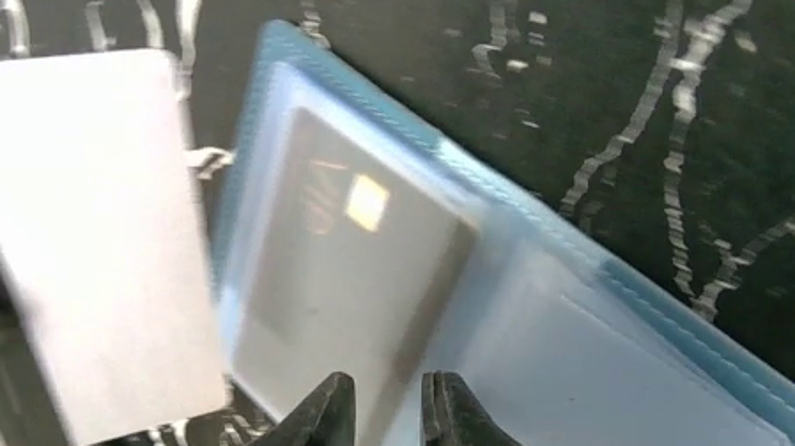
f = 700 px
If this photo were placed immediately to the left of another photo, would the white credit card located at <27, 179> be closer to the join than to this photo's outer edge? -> No
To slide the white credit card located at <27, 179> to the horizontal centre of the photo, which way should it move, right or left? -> Right
